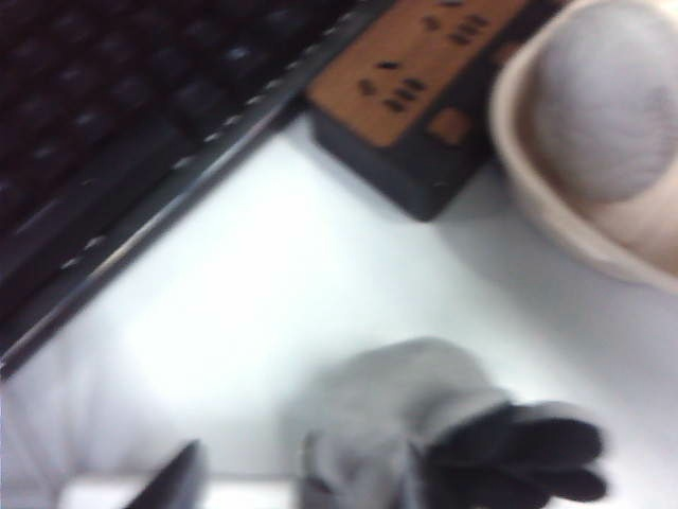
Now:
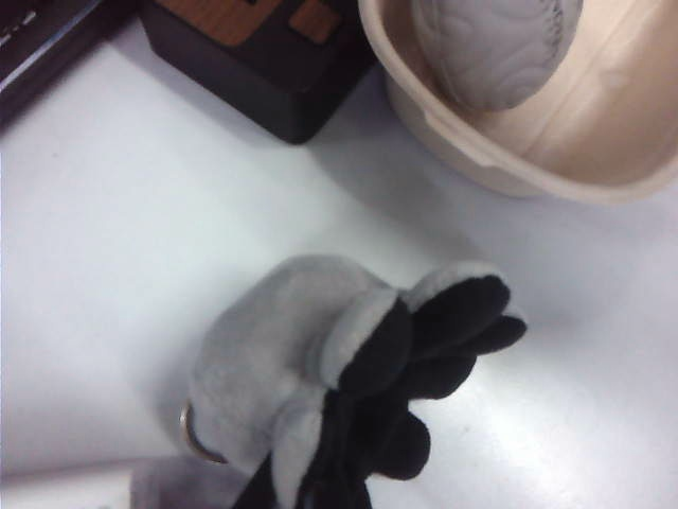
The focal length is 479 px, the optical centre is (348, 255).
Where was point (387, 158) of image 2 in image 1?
[502, 238]
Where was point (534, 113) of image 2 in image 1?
[646, 204]
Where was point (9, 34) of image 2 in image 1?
[215, 132]
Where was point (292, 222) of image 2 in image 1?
[416, 289]
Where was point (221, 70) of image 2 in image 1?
[370, 163]
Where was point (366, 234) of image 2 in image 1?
[480, 305]
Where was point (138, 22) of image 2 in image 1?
[302, 119]
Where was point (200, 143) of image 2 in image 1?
[344, 218]
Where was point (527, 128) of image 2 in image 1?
[638, 218]
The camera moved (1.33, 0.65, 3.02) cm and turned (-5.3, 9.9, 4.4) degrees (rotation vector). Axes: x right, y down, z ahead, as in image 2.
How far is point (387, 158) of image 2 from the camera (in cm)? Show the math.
In image 1: (502, 238)
Lens distortion: small
Without the rotation = (502, 238) rotated by (5.3, -9.9, -4.4) degrees = (412, 186)
Shift in y = 186 − 158 = 28 px
Pixels from centre = 186 − 255 = -69 px
Depth = (focal length × move down − pixels from centre × move ahead) ÷ shift = (479 × 0.65 − (-69) × 3.02) ÷ 28 = (311.35 − (-208.38)) ÷ 28 = 519.73 ÷ 28 = 18.6 cm
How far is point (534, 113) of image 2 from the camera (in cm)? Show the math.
In image 1: (646, 204)
Lens distortion: small
Without the rotation = (646, 204) rotated by (5.3, -9.9, -4.4) degrees = (539, 147)
Shift in y = 147 − 113 = 34 px
Pixels from centre = 147 − 255 = -108 px
Depth = (focal length × move down − pixels from centre × move ahead) ÷ shift = (479 × 0.65 − (-108) × 3.02) ÷ 34 = (311.35 − (-326.16)) ÷ 34 = 637.51 ÷ 34 = 18.8 cm
